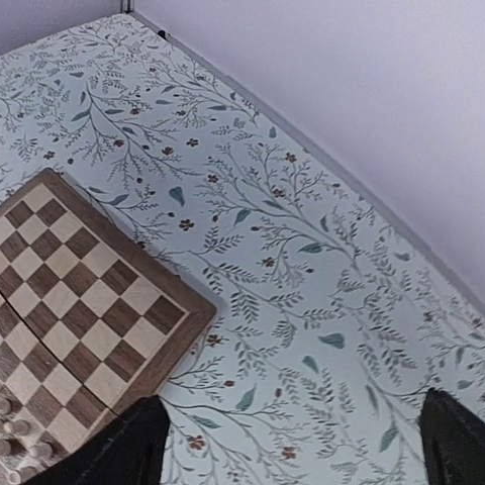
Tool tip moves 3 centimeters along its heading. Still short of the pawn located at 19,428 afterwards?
Yes.
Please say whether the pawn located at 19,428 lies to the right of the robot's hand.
No.
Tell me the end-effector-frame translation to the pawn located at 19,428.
Left: 24.1 centimeters, down: 15.6 centimeters, forward: 5.8 centimeters.
